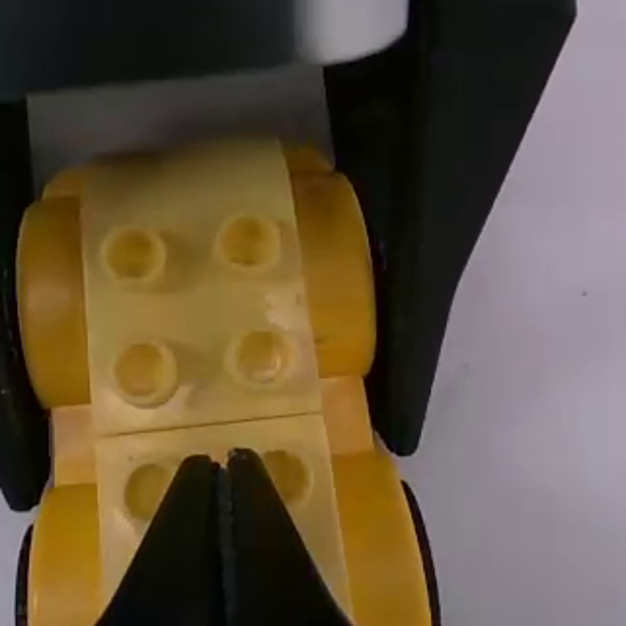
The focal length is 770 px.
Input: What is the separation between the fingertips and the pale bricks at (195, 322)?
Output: 0.022 meters
